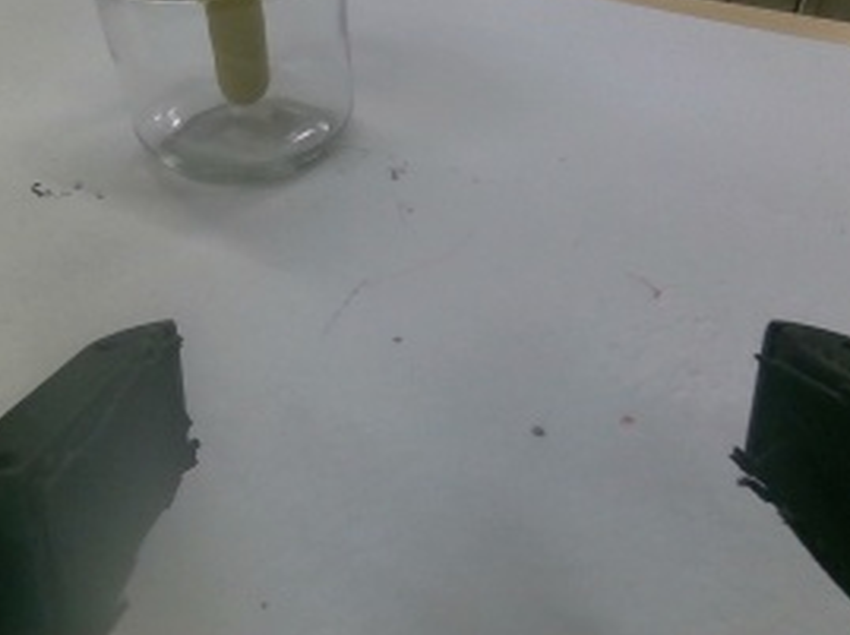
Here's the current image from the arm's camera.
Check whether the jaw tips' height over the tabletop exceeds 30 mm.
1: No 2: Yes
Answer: 2
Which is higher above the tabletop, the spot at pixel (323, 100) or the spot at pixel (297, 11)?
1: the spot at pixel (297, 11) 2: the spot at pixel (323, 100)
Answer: 1
